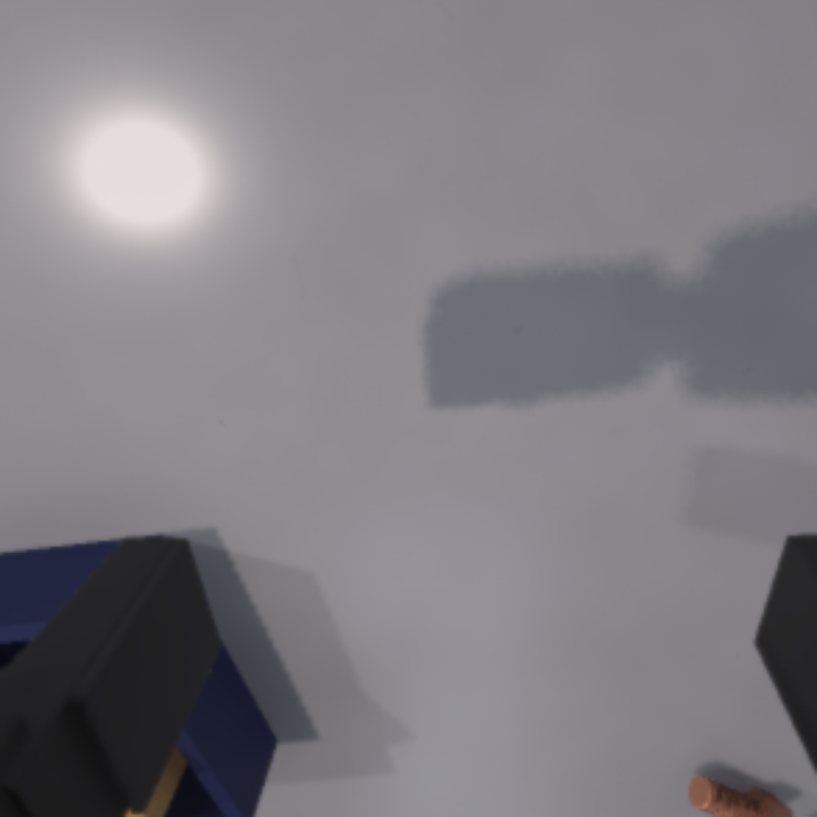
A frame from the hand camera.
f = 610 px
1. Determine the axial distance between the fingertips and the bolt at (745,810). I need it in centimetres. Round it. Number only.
6
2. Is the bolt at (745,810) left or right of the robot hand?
right
